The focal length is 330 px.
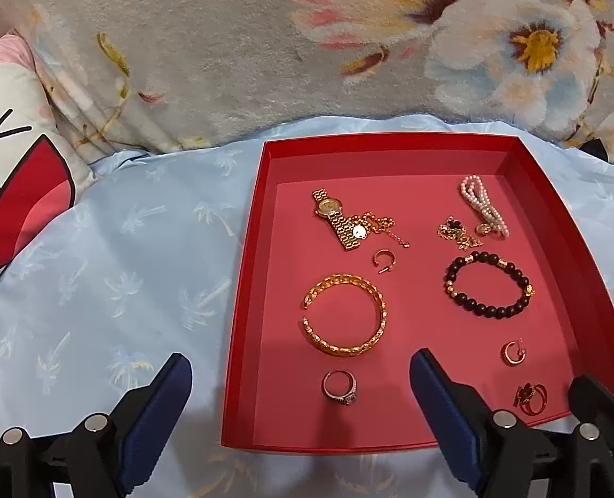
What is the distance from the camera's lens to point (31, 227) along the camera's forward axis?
0.297m

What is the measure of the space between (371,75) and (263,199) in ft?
0.637

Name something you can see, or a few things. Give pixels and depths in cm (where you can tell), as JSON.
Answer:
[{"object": "red tray", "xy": [245, 291], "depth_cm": 19.1}, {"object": "black bead bracelet", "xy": [490, 283]}, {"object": "pearl bracelet", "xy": [482, 198]}, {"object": "gold bangle", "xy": [345, 315]}, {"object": "grey floral blanket", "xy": [298, 25], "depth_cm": 27.6}, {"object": "gold watch", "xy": [337, 218], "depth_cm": 26.3}]

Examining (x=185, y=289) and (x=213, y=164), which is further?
(x=213, y=164)

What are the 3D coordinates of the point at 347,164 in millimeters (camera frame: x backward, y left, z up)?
(-290, -37, 77)

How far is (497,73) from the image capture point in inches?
11.09

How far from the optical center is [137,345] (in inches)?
8.51

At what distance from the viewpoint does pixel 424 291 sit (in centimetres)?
22.1

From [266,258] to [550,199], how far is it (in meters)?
0.237

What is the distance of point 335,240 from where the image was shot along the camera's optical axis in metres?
0.258

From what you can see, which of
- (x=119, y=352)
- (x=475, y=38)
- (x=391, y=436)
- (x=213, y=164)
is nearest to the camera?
(x=391, y=436)

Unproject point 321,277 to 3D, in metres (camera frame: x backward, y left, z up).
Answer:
(-0.238, -0.010, -0.021)

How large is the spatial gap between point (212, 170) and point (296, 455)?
291 mm

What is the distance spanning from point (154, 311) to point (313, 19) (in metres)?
0.306

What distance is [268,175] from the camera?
275mm

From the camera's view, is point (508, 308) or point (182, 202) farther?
point (182, 202)

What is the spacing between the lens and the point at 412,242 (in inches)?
9.78

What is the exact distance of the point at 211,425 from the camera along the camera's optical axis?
175mm
